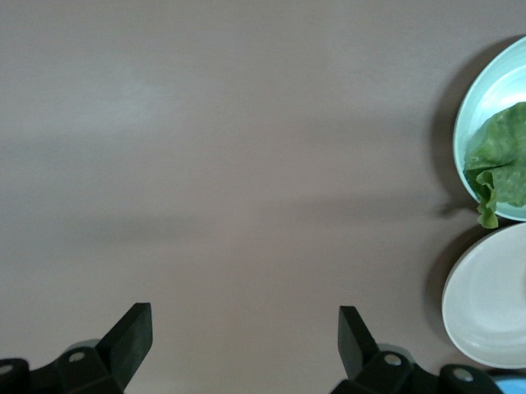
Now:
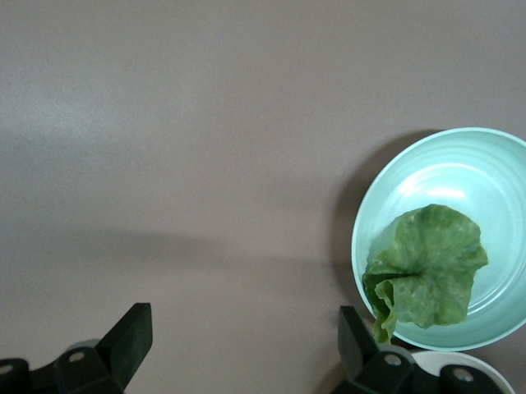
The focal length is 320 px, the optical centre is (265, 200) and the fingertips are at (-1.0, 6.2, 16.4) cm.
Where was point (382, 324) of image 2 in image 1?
[486, 205]
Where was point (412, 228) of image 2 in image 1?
[502, 126]
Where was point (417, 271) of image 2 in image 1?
[509, 162]
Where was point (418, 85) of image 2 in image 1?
out of view
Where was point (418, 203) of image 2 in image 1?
[506, 104]
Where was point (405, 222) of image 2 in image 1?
[495, 122]
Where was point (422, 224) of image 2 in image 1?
[511, 121]
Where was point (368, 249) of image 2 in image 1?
[464, 150]
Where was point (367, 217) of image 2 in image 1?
[463, 124]
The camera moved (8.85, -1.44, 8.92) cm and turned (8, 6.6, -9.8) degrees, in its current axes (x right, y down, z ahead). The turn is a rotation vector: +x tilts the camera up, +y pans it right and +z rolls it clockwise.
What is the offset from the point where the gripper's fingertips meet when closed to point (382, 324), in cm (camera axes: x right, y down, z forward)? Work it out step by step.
In image 1: (486, 205)
Lens distortion: small
Without the rotation = (486, 205) rotated by (-8, -6.6, 9.8) degrees = (432, 281)
Shift in x = 432 − 382 = 50 px
Pixels from centre = 432 − 265 = 167 px
Depth = (focal length × move right − pixels from centre × move ahead) ÷ shift = (320 × 8.85 − 167 × 8.92) ÷ 50 = (2832 − 1489.64) ÷ 50 = 1342.36 ÷ 50 = 26.8 cm
Right of the camera ≈ 9.9 cm
Down from the camera ≈ 10.5 cm
From the fingertips = (right, down, depth) − fingertips = (9.9, 10.5, 26.8) − (-1.0, 6.2, 16.4) = (10.9, 4.3, 10.4) cm
Between the fingers? no
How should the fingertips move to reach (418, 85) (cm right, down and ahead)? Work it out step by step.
In image 1: out of view, so can't triangulate
Estimated depth ≈ 27.9 cm
Right of the camera ≈ 13.5 cm
Down from the camera ≈ -10.1 cm
From the fingertips = (right, down, depth) − fingertips = (13.5, -10.1, 27.9) − (-1.0, 6.2, 16.4) = (14.5, -16.3, 11.5) cm
Between the fingers? no
